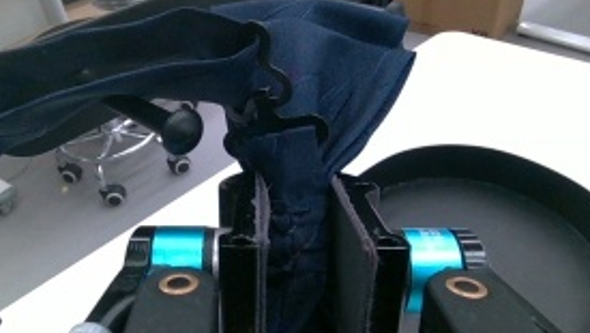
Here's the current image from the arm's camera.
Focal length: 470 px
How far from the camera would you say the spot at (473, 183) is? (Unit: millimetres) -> Estimated at 337 mm.
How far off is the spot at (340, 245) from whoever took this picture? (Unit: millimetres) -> It's roughly 91 mm from the lens.
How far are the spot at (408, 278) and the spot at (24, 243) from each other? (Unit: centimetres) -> About 135.7 cm apart.
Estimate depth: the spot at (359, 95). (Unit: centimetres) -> 10.6 cm or so.
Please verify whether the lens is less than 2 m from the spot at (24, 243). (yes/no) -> yes
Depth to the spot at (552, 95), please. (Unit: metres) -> Looks like 0.457 m.
